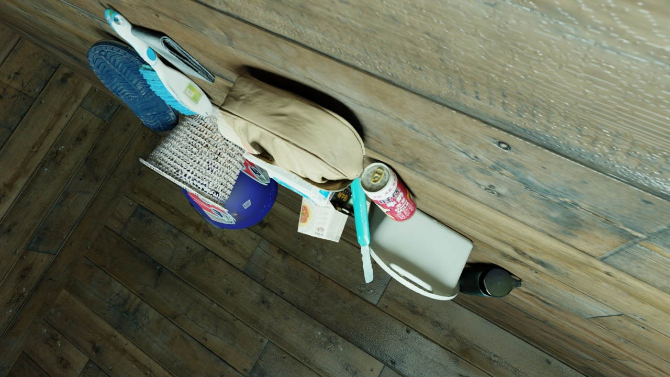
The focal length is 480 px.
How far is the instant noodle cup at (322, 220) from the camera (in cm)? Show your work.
Endpoints: (299, 214), (345, 225)
True span ≈ 10.7 cm
Apparent span = √((345 − 299)² + (225 − 214)²) = 47 px
Distance from the camera = focal length × true span / apparent span = 480 × 10.7 / 47 = 109.3 cm
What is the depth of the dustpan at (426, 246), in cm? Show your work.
Endpoints: (369, 210), (465, 266)
True span ≈ 21.9 cm
Apparent span = √((465 − 369)² + (266 − 210)²) = 111 px
Distance from the camera = focal length × true span / apparent span = 480 × 21.9 / 111 = 94.7 cm
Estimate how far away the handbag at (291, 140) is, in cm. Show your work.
Endpoints: (223, 101), (362, 169)
True span ≈ 20.5 cm
Apparent span = √((362 − 223)² + (169 − 101)²) = 155 px
Distance from the camera = focal length × true span / apparent span = 480 × 20.5 / 155 = 63.5 cm
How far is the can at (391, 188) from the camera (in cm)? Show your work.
Endpoints: (364, 168), (412, 215)
True span ≈ 10.7 cm
Apparent span = √((412 − 364)² + (215 − 168)²) = 67 px
Distance from the camera = focal length × true span / apparent span = 480 × 10.7 / 67 = 76.7 cm
